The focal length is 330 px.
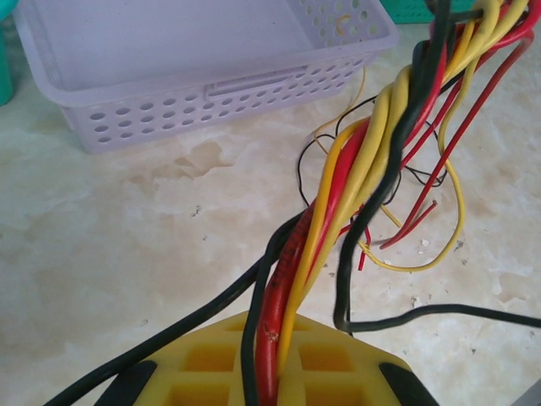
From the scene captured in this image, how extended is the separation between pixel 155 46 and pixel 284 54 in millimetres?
122

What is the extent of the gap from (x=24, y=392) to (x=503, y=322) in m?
0.367

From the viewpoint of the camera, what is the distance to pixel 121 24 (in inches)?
11.29

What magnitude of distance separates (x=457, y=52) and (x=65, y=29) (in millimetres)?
306

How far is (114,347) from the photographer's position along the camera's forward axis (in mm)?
207

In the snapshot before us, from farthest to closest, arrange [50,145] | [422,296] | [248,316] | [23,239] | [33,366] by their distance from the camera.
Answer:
[422,296] > [50,145] > [23,239] > [33,366] > [248,316]

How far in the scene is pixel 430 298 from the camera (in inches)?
11.13

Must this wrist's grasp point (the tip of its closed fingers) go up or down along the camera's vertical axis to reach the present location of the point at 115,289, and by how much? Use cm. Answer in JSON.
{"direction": "down", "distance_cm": 2.1}

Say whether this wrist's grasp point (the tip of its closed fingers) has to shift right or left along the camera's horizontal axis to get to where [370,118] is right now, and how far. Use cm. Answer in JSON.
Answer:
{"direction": "right", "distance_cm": 2.0}

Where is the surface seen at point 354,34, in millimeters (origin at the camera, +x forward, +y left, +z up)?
(292, -80, 152)

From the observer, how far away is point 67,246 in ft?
0.718

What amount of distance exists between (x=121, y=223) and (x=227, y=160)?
96 mm

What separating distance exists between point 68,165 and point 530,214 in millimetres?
443

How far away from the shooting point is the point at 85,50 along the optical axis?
0.268m

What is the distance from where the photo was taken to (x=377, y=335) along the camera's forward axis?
0.258 m

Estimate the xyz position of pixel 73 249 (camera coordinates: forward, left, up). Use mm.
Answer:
(219, 128, -29)

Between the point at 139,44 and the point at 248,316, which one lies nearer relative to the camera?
the point at 248,316

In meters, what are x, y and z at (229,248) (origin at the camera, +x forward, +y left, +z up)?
(0.249, 0.026, -0.032)

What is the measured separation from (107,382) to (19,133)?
18.1 cm

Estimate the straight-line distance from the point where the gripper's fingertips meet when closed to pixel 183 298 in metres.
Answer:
0.149

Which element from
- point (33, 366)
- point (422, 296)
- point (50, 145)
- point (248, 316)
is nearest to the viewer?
point (248, 316)

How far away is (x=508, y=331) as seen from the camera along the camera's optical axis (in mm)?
293

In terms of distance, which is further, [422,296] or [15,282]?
[422,296]

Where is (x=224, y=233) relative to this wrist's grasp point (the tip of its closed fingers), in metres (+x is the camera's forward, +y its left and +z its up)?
(0.159, 0.031, 0.014)

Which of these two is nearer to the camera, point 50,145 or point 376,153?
point 376,153

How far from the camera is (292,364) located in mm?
64

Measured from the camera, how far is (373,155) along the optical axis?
0.206ft
